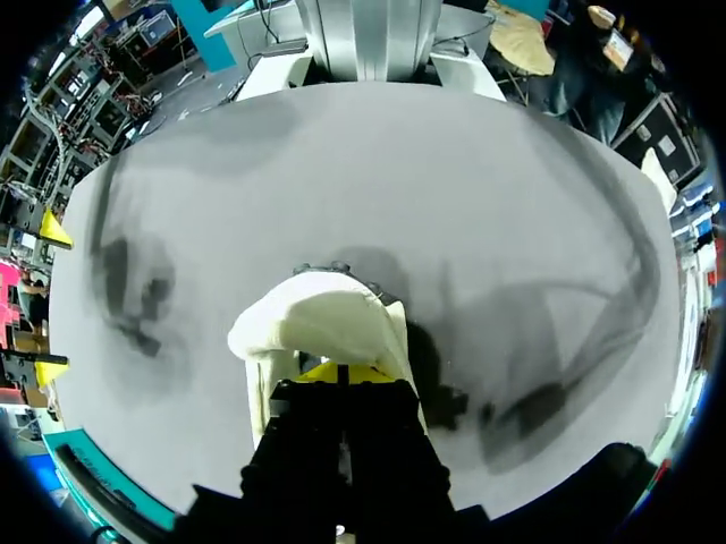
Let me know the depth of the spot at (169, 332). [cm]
18.4
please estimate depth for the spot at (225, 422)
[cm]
16.4
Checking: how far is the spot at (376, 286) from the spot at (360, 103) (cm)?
20.3
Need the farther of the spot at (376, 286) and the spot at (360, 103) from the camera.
spot at (360, 103)
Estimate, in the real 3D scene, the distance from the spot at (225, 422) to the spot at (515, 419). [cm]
26.4
